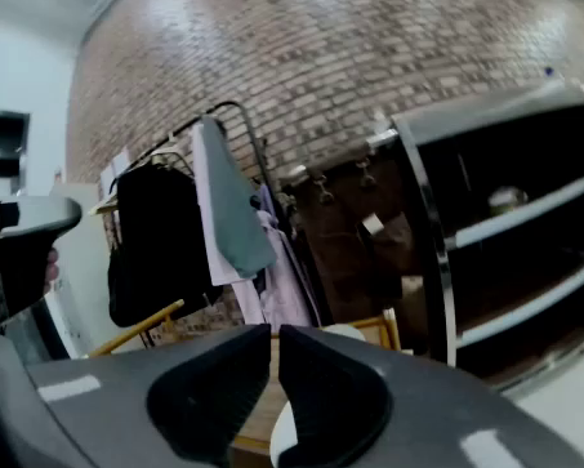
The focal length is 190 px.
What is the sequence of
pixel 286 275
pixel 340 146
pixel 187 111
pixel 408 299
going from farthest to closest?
1. pixel 187 111
2. pixel 340 146
3. pixel 286 275
4. pixel 408 299

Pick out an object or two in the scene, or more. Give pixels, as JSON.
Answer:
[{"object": "slipper", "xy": [355, 333]}]

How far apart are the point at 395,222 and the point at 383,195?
83 millimetres

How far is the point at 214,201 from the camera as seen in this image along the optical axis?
483mm

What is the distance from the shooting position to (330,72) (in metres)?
0.777

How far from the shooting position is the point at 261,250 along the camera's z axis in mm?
479

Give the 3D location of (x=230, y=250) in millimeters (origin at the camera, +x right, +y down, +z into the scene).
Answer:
(-154, 43, 470)

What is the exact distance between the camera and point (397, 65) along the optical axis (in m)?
0.703

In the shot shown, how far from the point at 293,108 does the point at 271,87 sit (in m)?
0.185

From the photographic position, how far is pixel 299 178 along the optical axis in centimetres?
46.3

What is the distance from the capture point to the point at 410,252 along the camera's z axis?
1.321 ft

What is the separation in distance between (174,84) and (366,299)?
1584 millimetres

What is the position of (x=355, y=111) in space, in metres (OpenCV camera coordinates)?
(0.299, -0.561, 0.787)

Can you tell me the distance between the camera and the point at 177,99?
96.5 centimetres

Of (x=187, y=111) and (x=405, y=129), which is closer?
(x=405, y=129)

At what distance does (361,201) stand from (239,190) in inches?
12.11

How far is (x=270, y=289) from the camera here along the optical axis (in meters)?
0.594

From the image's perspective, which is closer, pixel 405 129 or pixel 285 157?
pixel 405 129
